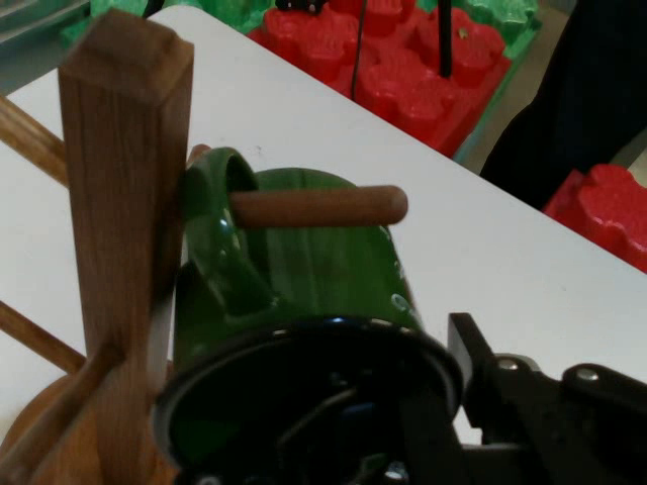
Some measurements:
The true length of the peg at (x=319, y=206), not its pixel size, is 42 mm.
